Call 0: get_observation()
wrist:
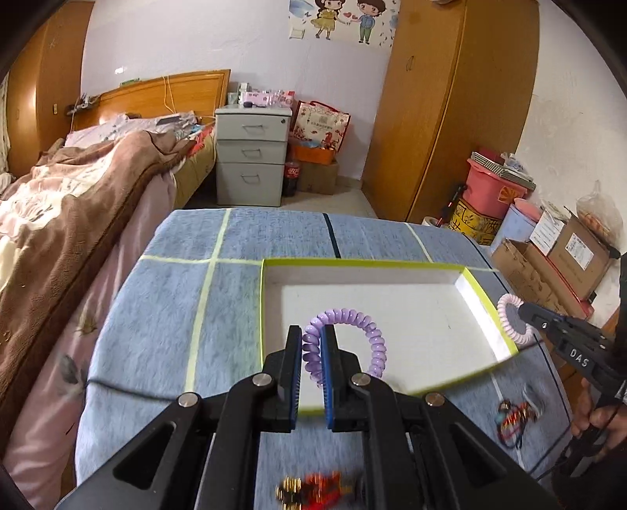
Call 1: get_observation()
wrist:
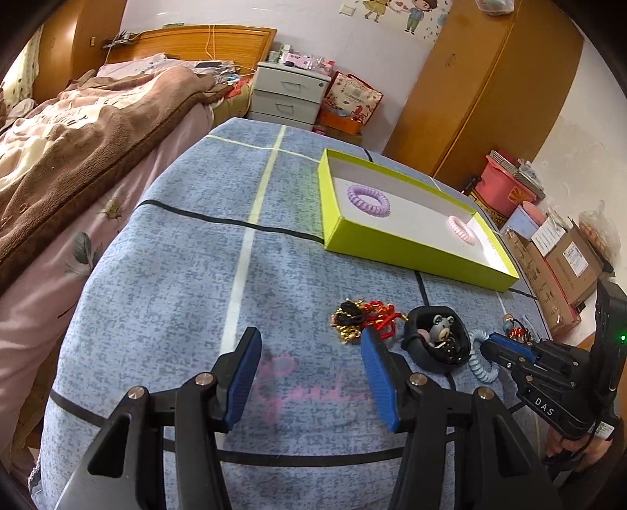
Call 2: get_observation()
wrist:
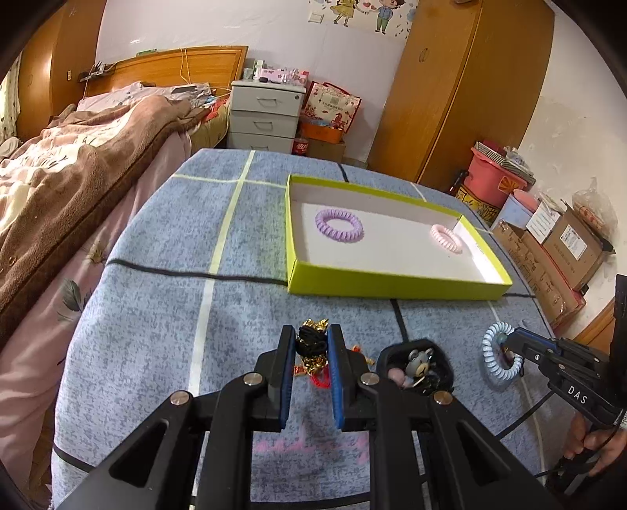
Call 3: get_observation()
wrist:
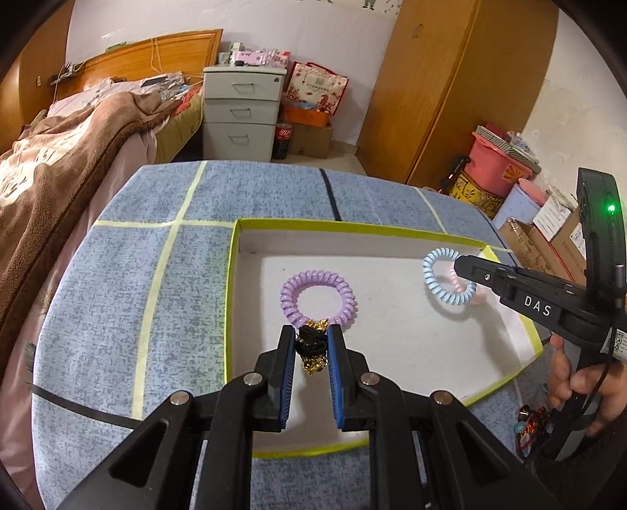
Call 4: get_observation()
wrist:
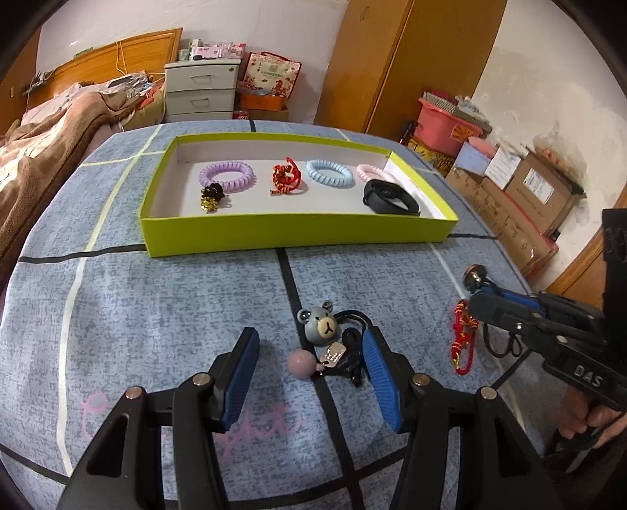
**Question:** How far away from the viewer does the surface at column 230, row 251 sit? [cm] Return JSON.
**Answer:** {"answer_cm": 15.9}

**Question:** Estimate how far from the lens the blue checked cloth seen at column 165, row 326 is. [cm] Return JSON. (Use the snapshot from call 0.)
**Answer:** {"answer_cm": 19.3}

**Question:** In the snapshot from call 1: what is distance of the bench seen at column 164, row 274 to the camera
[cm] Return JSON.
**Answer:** {"answer_cm": 13.3}

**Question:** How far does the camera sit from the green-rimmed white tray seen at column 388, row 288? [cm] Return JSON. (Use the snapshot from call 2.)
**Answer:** {"answer_cm": 19.1}

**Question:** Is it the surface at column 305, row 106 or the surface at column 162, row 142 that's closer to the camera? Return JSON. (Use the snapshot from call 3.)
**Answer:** {"answer": "surface at column 162, row 142"}

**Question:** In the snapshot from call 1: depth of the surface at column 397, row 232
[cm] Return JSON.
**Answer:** {"answer_cm": 24.6}

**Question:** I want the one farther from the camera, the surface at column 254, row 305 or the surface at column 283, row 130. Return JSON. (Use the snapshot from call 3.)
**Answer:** {"answer": "surface at column 283, row 130"}

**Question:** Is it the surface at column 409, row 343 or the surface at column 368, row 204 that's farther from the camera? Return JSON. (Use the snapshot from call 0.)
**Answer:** {"answer": "surface at column 368, row 204"}

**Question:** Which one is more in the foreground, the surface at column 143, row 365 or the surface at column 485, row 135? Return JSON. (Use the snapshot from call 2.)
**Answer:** {"answer": "surface at column 143, row 365"}

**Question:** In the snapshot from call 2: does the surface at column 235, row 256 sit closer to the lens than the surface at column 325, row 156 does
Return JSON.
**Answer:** {"answer": true}

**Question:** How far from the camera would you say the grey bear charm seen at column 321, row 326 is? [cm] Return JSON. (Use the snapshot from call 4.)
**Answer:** {"answer_cm": 12.8}

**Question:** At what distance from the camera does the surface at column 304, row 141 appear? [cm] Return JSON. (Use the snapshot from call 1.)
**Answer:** {"answer_cm": 34.4}

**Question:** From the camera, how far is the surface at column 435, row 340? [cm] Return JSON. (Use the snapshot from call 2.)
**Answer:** {"answer_cm": 18.2}

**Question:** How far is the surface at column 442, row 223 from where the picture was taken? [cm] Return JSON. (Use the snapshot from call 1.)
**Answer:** {"answer_cm": 30.5}

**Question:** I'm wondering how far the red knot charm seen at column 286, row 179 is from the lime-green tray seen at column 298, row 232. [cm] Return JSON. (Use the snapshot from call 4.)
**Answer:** {"answer_cm": 8.6}

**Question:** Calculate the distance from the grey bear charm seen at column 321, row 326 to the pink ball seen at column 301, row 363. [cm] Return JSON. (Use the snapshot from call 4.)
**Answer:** {"answer_cm": 2.4}

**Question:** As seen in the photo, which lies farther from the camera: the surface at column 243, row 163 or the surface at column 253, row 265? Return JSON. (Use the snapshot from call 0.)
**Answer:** {"answer": "surface at column 243, row 163"}

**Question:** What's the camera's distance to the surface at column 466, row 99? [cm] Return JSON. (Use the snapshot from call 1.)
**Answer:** {"answer_cm": 72.9}

